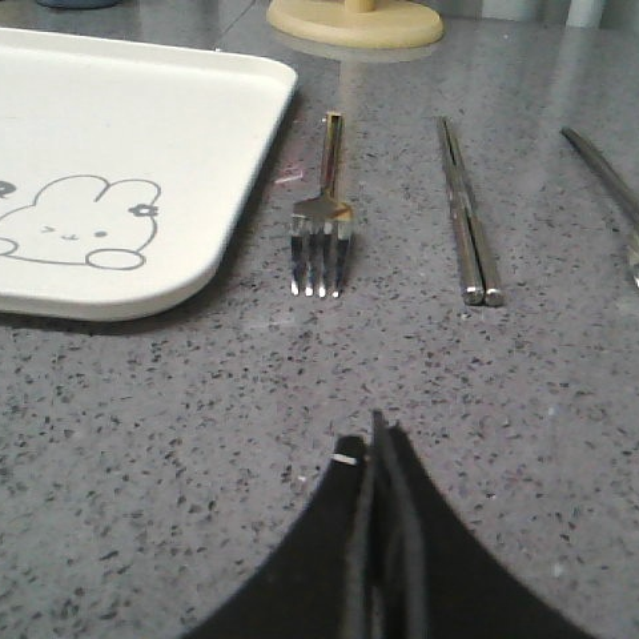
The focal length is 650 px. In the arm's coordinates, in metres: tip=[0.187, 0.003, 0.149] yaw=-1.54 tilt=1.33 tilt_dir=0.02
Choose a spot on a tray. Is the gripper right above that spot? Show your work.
Tray: pixel (103, 160)
Going straight down, the gripper lands at: (371, 620)
Offset right in the picture ~ -0.122 m
Offset up in the picture ~ 0.209 m
Picture right, in the arm's axes = (cos(yaw), sin(yaw)) = (cos(-1.54), sin(-1.54)) = (0.031, -1.000)
Picture up, in the arm's axes = (-sin(yaw), cos(yaw)) = (1.000, 0.031)
Move = offset right * picture right + offset up * picture up = -0.122 * (0.031, -1.000) + 0.209 * (1.000, 0.031) = (0.205, 0.128) m
New position = tip + move = (0.187, 0.003) + (0.205, 0.128) = (0.392, 0.131) m
Length of the move = sqrt(0.205**2 + 0.128**2) = 0.242 m
Lined up (within 0.02 m)? 0.242 >= 0.02, so no
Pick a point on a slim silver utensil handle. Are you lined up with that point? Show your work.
Slim silver utensil handle: pixel (638, 212)
Going straight down, the gripper lands at: (371, 620)
Offset right in the picture ~ 0.124 m
Offset up in the picture ~ 0.195 m
Picture right, in the arm's axes = (cos(yaw), sin(yaw)) = (cos(-1.54), sin(-1.54)) = (0.031, -1.000)
Picture up, in the arm's axes = (-sin(yaw), cos(yaw)) = (1.000, 0.031)
Move = offset right * picture right + offset up * picture up = 0.124 * (0.031, -1.000) + 0.195 * (1.000, 0.031) = (0.199, -0.118) m
New position = tip + move = (0.187, 0.003) + (0.199, -0.118) = (0.386, -0.115) m
Length of the move = sqrt(0.199**2 + (-0.118)**2) = 0.231 m
Lined up (within 0.02 m)? 0.231 >= 0.02, so no
